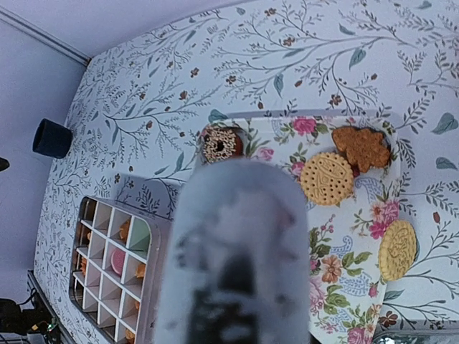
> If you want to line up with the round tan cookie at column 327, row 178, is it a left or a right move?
right
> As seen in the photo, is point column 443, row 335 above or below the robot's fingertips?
below
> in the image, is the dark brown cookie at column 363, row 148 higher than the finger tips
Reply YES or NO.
YES
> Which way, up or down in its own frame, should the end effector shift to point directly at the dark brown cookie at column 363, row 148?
up
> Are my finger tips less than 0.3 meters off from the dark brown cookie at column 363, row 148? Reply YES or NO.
YES
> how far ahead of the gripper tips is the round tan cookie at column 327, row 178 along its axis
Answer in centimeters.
11.6
